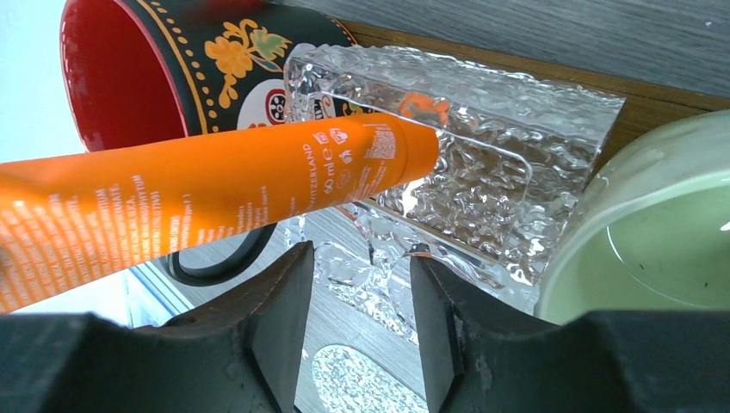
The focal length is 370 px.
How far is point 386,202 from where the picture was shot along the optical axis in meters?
0.13

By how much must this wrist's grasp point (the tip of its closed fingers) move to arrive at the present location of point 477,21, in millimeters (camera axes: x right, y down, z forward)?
(59, -112, 39)

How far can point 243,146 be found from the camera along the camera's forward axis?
0.297ft

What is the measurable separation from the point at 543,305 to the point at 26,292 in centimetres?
11.4

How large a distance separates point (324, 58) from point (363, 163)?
0.138ft

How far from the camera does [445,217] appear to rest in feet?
0.39

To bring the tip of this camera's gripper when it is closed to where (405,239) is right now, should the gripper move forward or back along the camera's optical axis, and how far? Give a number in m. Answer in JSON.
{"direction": "back", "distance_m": 0.021}

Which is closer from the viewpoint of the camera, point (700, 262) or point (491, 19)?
point (700, 262)

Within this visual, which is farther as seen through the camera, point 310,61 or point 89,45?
point 89,45

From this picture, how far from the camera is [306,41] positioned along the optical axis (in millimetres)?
167

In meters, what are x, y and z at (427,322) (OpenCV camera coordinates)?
(0.017, 0.033, 0.106)

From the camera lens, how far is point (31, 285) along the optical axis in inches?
2.75

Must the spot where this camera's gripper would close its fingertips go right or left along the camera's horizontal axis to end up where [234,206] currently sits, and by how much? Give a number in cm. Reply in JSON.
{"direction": "left", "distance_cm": 2.8}

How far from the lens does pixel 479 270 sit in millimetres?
116

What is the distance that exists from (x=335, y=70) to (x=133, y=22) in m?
0.11

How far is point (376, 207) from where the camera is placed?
0.13 m

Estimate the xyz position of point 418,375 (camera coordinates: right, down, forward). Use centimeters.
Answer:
(4.2, 13.6, 30.0)

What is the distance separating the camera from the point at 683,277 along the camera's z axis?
0.495 feet

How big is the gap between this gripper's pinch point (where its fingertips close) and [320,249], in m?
0.02

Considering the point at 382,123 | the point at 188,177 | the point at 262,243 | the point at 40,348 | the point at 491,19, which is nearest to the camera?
the point at 40,348

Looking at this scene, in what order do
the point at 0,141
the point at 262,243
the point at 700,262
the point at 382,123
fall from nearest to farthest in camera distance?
the point at 382,123 < the point at 700,262 < the point at 262,243 < the point at 0,141

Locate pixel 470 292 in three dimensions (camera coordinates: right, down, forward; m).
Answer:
(0.025, 0.021, 0.092)

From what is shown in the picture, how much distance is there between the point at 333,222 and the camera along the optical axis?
15.0 centimetres

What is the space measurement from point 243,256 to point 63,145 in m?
0.41

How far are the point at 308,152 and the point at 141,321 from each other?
28.85 inches

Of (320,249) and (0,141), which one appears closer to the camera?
(320,249)
